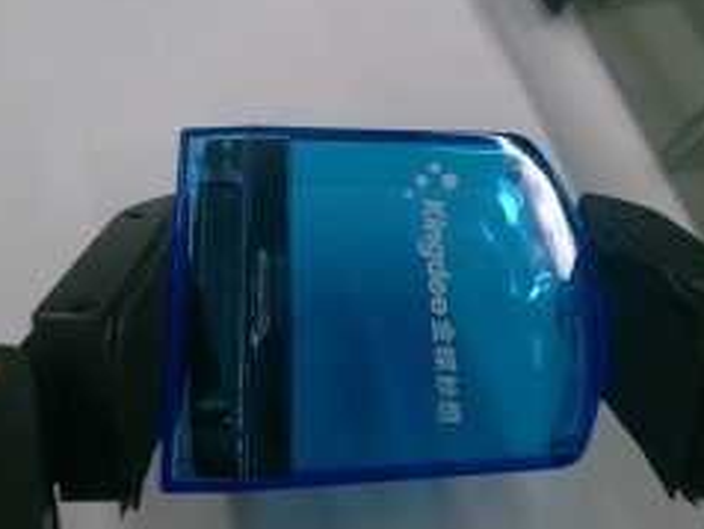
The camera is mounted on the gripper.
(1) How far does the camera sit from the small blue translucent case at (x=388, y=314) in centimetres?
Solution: 7.6 cm.
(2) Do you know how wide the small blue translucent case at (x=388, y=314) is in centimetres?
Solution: 5.2 cm.
